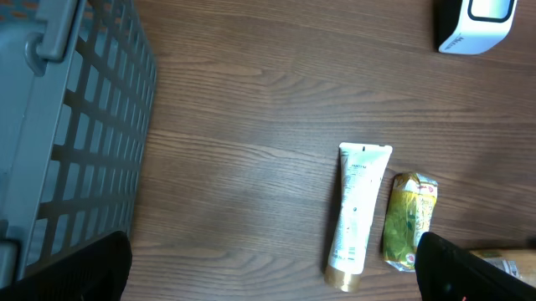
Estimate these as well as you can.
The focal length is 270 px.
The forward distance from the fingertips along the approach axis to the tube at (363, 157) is 0.282 m.
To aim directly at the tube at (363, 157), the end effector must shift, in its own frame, down.
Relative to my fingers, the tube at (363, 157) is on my right.
